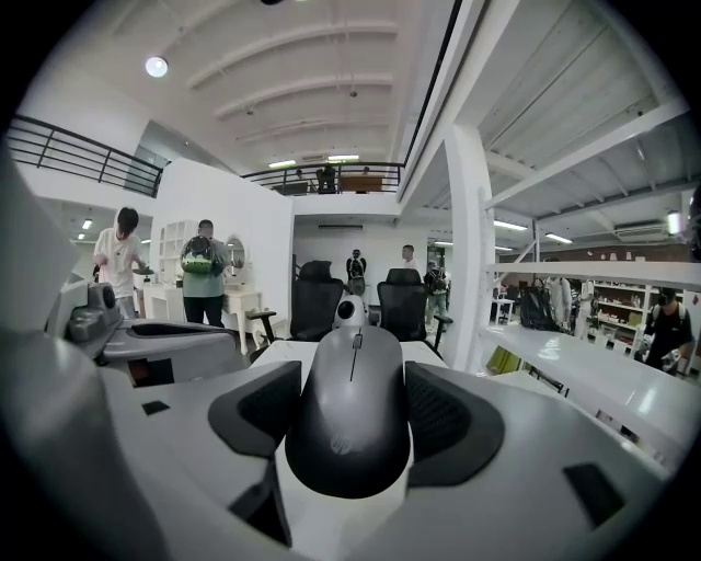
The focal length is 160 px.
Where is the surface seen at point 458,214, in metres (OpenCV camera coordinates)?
(0.800, -0.505, 1.063)

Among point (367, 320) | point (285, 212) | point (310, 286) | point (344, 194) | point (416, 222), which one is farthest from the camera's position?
point (416, 222)

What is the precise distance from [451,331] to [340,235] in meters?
3.906

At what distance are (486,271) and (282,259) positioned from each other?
2.158 meters

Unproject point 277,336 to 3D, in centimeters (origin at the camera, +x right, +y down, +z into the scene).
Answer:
(-100.4, 75.4, 208.7)

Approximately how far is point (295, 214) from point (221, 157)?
512.9cm

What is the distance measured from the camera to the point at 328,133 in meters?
4.568

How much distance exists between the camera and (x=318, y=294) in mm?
1311

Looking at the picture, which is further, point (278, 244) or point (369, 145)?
point (369, 145)

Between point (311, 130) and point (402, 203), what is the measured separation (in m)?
4.472

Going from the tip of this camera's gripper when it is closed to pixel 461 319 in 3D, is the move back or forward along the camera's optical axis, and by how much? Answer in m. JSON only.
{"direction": "forward", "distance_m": 0.905}

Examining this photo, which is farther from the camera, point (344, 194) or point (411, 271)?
point (344, 194)

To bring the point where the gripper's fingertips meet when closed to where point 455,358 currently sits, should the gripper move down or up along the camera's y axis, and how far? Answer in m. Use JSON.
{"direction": "down", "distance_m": 0.510}

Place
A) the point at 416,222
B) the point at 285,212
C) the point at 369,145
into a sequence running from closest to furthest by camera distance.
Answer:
the point at 285,212
the point at 416,222
the point at 369,145

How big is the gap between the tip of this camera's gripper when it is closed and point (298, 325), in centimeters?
134.4

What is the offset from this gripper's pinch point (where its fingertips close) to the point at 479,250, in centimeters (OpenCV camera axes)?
(88.1, -26.8, 85.2)

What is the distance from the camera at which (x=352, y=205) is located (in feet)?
11.031

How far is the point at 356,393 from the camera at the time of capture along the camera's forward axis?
0.068m

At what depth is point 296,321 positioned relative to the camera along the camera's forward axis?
1.349m

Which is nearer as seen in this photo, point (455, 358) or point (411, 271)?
point (455, 358)

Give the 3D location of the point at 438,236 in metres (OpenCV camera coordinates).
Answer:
(2.662, -1.391, 4.616)

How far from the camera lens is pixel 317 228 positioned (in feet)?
14.752

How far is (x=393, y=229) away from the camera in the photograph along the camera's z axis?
439.7cm

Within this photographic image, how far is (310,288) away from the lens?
1.347 m

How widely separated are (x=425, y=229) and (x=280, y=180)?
415.1cm

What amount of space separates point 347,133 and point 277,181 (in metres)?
3.211

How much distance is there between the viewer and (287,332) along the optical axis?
2.092 metres
